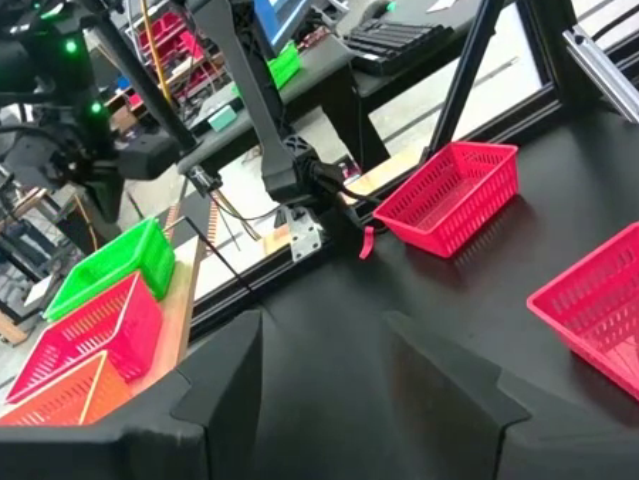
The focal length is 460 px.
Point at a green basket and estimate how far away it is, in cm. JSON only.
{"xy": [139, 252], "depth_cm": 52.8}
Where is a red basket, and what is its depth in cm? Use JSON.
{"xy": [470, 168], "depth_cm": 59.8}
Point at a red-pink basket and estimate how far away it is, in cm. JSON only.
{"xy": [95, 331], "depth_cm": 53.2}
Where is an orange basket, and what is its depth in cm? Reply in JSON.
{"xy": [93, 396], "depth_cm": 35.9}
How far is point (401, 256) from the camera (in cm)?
59.2
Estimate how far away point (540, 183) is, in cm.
54.0
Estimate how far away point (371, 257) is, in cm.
62.5
